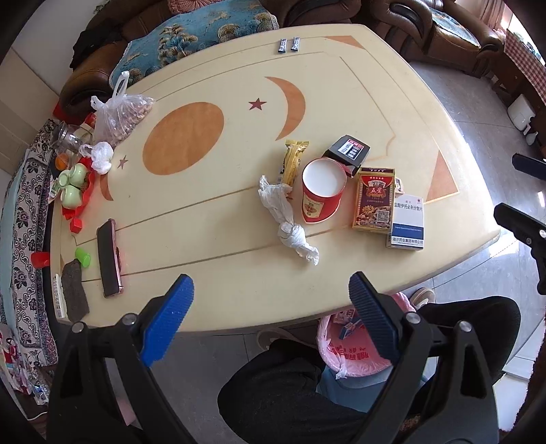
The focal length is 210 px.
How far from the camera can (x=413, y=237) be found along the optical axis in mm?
264

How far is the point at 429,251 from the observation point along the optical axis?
27.4 cm

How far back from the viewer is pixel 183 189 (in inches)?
14.27

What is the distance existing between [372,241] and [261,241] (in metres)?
0.170

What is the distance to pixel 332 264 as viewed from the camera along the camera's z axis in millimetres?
295

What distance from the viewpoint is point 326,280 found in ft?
0.956

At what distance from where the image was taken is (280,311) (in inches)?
11.39

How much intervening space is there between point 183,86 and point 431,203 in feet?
2.094

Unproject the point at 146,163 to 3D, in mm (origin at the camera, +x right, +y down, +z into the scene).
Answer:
(-283, -125, 397)

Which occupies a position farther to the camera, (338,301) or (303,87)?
(303,87)

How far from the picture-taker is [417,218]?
0.269m

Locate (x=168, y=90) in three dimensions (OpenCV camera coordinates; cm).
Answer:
(-29.9, -36.7, 46.0)

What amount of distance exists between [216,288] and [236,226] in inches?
4.09

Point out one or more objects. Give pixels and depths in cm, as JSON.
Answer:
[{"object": "twisted tissue", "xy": [290, 222], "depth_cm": 29.6}]

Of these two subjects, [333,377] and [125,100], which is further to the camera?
[333,377]

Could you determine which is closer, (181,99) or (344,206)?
(344,206)

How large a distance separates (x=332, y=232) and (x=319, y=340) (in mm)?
298

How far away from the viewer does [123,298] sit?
0.328 m
